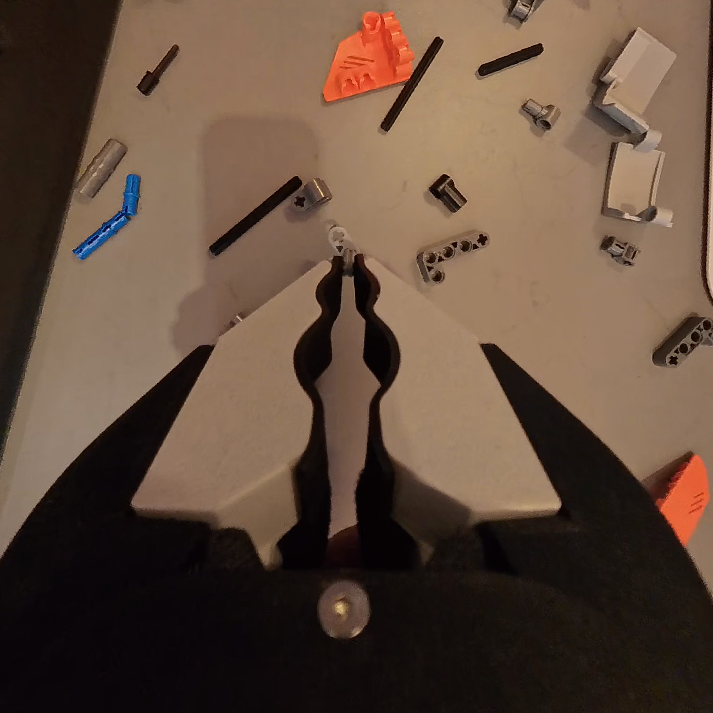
**Question:** Which is closer to the camera if you compare the spot at pixel (x=712, y=528) and the spot at pixel (x=442, y=283)?
**Answer:** The spot at pixel (x=442, y=283)

**Question:** Which is closer to the camera if you compare the spot at pixel (x=469, y=584) and the spot at pixel (x=18, y=463)?
**Answer:** The spot at pixel (x=469, y=584)

**Question:** Which is closer to the camera if you compare the spot at pixel (x=586, y=482) and the spot at pixel (x=642, y=315)?
**Answer:** The spot at pixel (x=586, y=482)

**Question:** How long would a straight line from the spot at pixel (x=469, y=584) to the spot at pixel (x=442, y=283) be? (in cm)
**Answer:** About 15.2 centimeters

